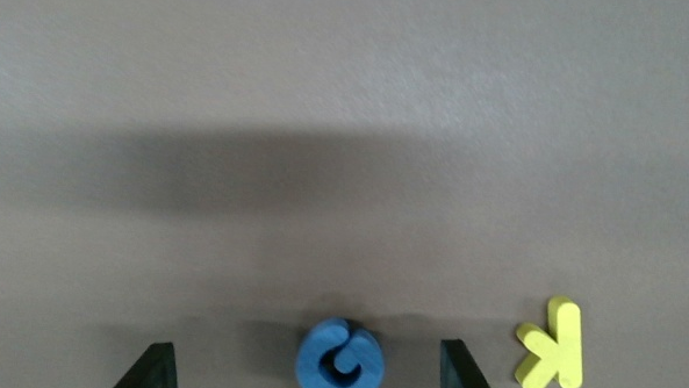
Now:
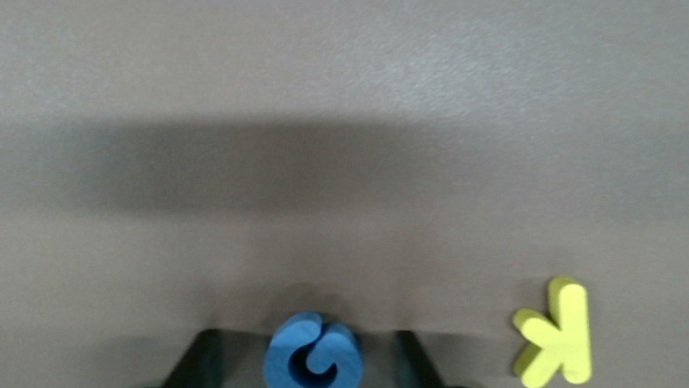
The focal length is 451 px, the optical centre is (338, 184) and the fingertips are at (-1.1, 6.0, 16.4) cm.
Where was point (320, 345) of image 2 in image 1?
[347, 347]
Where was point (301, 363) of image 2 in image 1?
[330, 362]
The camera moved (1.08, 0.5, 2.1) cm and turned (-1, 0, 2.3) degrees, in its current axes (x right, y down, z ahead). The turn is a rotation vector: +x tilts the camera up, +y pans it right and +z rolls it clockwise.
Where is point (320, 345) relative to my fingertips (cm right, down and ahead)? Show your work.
Match in image 1: (347, 347)
Lens distortion: small
With the camera's turn undone = (347, 347) rotated by (1, 0, -2.3) degrees = (353, 338)
Disparity in x = 353 - 320 = 33 px
Pixels from centre = 353 - 338 = 15 px
Depth = (focal length × move right - pixels from centre × move ahead) / disparity = (451 × 1.08 - 15 × 2.1) / 33 = (487.08 - 31.5) / 33 = 455.58 / 33 = 13.8 cm
Right of the camera = (x - centre x) × depth / focal length = (320 - 338) × 13.8 / 451 = -0.6 cm
Down from the camera = (y - centre y) × depth / focal length = (345 - 184) × 13.8 / 451 = 4.9 cm
From the fingertips = (right, down, depth) - fingertips = (-0.6, 4.9, 13.8) - (-1.1, 6.0, 16.4) = (0.5, -1.1, -2.6) cm
Between the fingers? maybe
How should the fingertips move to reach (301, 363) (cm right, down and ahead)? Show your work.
Match in image 1: (330, 362)
Lens distortion: small
With the camera's turn undone = (330, 362) rotated by (1, 0, -2.3) degrees = (337, 353)
Disparity in x = 337 - 301 = 36 px
Pixels from centre = 337 - 338 = -1 px
Depth = (focal length × move right - pixels from centre × move ahead) / disparity = (451 × 1.08 - (-1) × 2.1) / 36 = (487.08 - (-2.1)) / 36 = 489.18 / 36 = 13.6 cm
Right of the camera = (x - centre x) × depth / focal length = (301 - 338) × 13.6 / 451 = -1.1 cm
Down from the camera = (y - centre y) × depth / focal length = (363 - 184) × 13.6 / 451 = 5.4 cm
From the fingertips = (right, down, depth) - fingertips = (-1.1, 5.4, 13.6) - (-1.1, 6.0, 16.4) = (0.0, -0.6, -2.8) cm
Between the fingers? maybe
